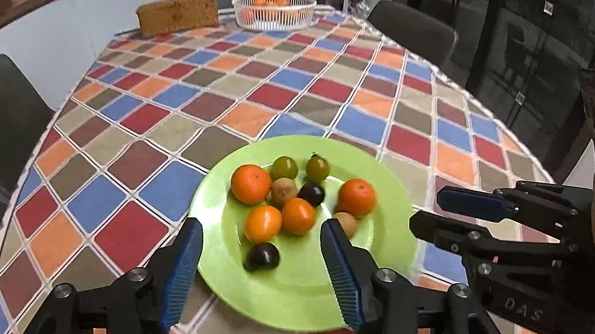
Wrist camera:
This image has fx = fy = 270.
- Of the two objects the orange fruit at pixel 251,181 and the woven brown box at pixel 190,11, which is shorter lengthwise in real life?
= orange fruit
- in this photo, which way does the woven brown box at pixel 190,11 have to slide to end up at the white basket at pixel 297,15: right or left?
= right
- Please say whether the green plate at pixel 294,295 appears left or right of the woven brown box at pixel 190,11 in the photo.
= right
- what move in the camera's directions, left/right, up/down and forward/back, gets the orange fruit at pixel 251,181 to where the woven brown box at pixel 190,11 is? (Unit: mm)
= left: 210, up: 471, forward: 472
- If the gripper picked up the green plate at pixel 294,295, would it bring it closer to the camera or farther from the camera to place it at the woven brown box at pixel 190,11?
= farther
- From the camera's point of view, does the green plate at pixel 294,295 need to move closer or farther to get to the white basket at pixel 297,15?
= farther
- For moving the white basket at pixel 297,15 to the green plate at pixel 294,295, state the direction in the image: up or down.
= down
